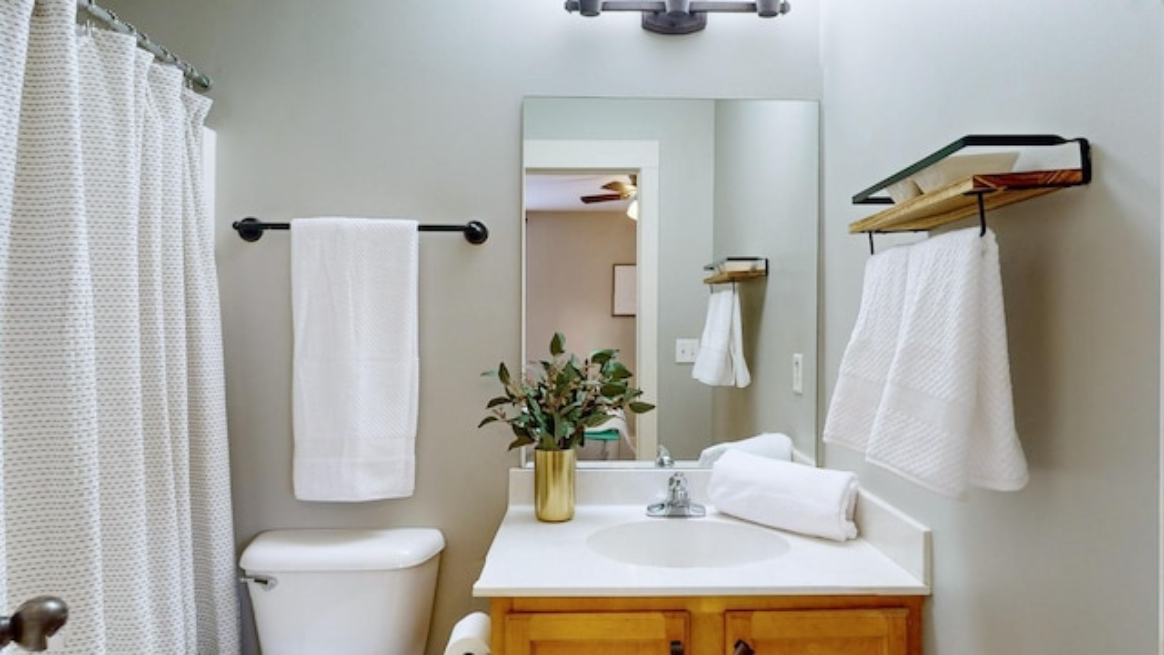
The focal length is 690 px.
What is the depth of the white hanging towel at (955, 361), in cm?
95.0
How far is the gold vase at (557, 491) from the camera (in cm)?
163.9
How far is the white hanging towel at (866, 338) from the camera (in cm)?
120.4
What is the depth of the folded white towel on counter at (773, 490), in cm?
157.0
